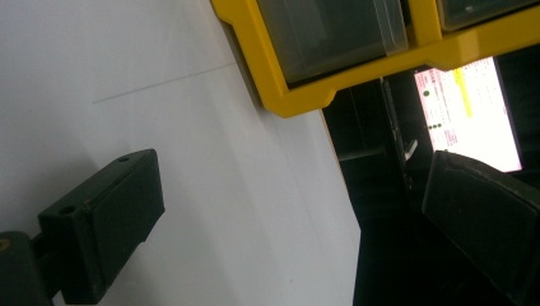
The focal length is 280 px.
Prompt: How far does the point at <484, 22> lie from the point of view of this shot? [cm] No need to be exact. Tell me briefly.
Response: The point at <484, 22> lies at roughly 14 cm from the camera.

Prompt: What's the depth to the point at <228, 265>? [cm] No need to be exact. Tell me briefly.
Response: The estimated depth of the point at <228, 265> from the camera is 14 cm.

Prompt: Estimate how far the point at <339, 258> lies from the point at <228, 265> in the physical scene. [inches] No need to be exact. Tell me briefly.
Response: The distance separating the point at <228, 265> and the point at <339, 258> is roughly 8 in.

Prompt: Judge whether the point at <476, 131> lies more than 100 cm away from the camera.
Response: yes

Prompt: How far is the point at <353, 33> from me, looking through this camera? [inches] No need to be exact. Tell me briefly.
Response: Seen from the camera, the point at <353, 33> lies at a depth of 6 in.

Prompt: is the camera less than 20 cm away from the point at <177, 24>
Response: yes

